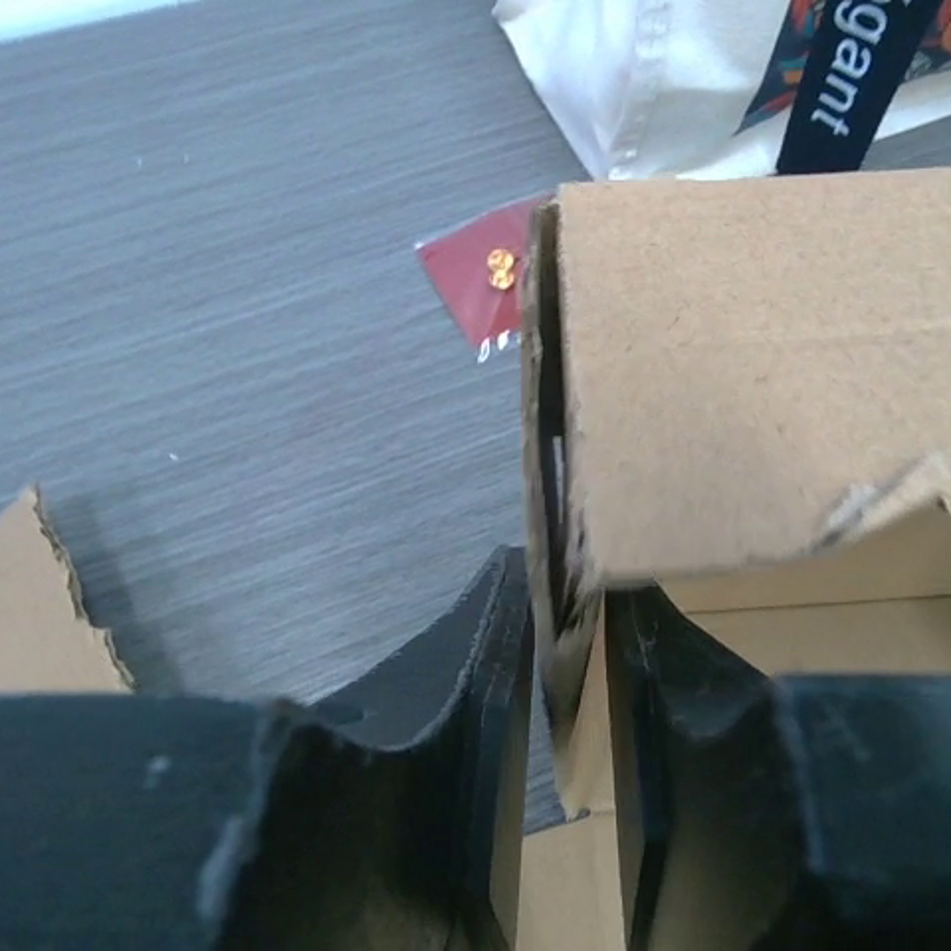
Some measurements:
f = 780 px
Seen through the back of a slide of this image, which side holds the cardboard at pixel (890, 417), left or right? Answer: left
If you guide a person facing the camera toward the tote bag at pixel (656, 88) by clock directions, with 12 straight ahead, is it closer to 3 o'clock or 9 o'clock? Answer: 9 o'clock
